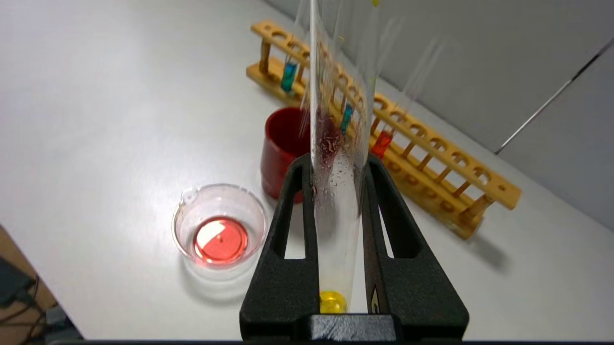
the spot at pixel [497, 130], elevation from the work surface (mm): 41
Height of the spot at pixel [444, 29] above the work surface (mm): 131
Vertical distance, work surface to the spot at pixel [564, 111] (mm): 119
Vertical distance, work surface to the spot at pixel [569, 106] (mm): 128
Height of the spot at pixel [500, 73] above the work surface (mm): 119
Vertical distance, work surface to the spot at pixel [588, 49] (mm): 196
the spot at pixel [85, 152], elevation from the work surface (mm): 0
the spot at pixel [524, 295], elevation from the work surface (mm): 0
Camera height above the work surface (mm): 310
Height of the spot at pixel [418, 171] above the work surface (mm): 16
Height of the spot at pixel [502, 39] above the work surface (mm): 159
